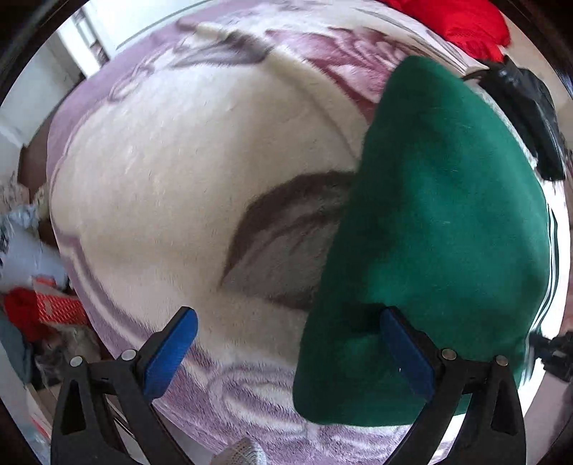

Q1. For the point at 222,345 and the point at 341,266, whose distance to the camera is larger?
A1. The point at 222,345 sits farther back.

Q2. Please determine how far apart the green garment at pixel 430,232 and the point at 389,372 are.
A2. Just about 79 millimeters.

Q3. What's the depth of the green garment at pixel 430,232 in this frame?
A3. Depth: 100 millimeters.

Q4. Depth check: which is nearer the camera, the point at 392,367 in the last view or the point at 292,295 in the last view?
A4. The point at 392,367 in the last view is closer.

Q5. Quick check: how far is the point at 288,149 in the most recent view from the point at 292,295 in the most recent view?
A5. Just about 120 millimeters.

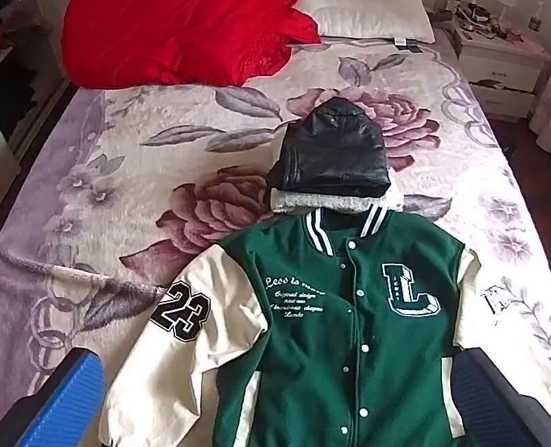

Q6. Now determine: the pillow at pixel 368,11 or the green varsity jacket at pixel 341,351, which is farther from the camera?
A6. The farther one is the pillow.

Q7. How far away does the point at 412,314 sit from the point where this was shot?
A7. Estimated at 724 millimeters.

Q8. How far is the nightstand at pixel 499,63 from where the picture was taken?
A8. It's 1519 millimeters away.

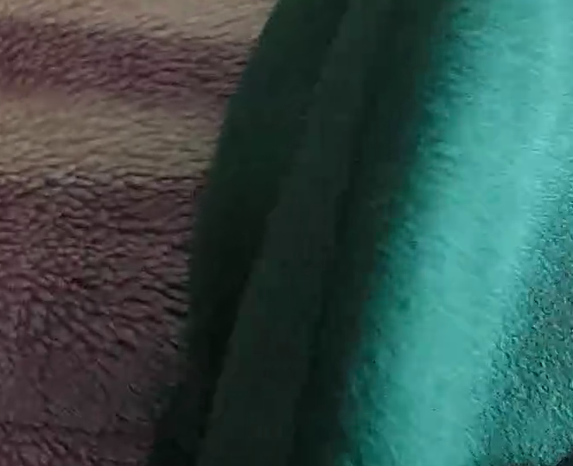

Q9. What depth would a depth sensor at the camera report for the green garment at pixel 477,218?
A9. That's 86 millimeters.

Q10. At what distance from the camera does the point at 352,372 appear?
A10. Depth: 78 millimeters.

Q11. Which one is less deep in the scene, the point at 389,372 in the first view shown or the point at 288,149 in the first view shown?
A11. Closer: the point at 389,372 in the first view shown

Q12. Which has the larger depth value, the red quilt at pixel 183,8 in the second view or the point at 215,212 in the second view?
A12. The farther one is the red quilt at pixel 183,8 in the second view.

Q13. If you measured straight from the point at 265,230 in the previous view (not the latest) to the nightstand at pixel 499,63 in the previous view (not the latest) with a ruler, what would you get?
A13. Looks like 1377 millimeters.

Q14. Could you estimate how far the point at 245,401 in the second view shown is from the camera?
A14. I'd say 635 millimeters.

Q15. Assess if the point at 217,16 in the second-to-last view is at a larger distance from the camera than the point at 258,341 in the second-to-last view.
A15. Yes

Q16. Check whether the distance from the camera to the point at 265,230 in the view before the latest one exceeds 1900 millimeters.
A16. No

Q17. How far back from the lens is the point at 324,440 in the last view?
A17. Somewhere near 77 millimeters.

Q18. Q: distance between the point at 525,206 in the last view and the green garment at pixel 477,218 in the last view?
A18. Roughly 15 millimeters.

